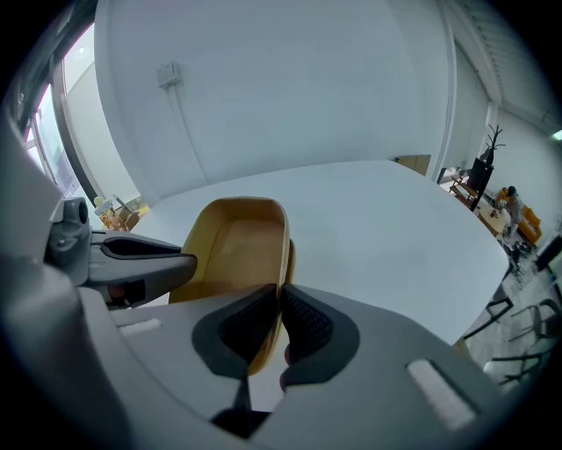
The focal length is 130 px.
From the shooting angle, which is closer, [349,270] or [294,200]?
[349,270]

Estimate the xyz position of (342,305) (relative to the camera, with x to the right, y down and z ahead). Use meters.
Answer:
(0.037, 0.051, 0.068)

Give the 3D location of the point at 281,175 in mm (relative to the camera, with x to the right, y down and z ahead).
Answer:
(-2, -166, 467)

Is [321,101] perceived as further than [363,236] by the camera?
Yes

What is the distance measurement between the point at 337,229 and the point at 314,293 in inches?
7.12

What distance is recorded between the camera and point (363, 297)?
5.92 inches

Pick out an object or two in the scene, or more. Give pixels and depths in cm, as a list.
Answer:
- container (234, 250): 15.2 cm

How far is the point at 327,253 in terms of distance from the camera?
0.690 ft

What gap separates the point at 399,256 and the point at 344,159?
1.830ft

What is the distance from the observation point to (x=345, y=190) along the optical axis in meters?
0.333

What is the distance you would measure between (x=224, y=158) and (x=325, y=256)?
53.6 centimetres

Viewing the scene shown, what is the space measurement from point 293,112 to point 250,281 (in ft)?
1.916

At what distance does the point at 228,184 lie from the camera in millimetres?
491

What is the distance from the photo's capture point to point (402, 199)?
0.863 ft

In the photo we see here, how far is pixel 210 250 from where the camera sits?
15.3 centimetres

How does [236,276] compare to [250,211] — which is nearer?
[236,276]

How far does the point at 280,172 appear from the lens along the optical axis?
0.488 metres

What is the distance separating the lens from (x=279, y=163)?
554mm
